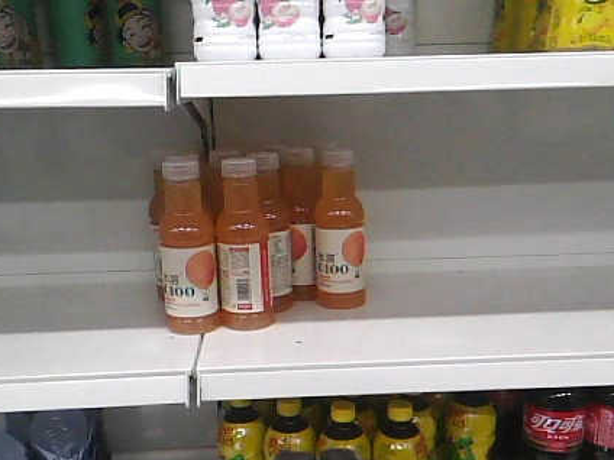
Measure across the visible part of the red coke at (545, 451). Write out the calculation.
True size ≈ 6.4 cm
Opposite edges: (526, 450), (576, 454)
Apparent size = sqrt((576 - 526)^2 + (454 - 450)^2) = 50 px
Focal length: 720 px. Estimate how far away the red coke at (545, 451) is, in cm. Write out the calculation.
Distance from the camera = focal length * true size / apparent size = 720 * 6.4 / 50 = 92.2 cm
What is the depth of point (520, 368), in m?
0.756
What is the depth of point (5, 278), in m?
1.038
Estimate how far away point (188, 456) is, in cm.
115.7
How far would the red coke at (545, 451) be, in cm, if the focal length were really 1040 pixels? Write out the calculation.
Distance from the camera = focal length * true size / apparent size = 1040 * 6.4 / 50 = 133.1 cm
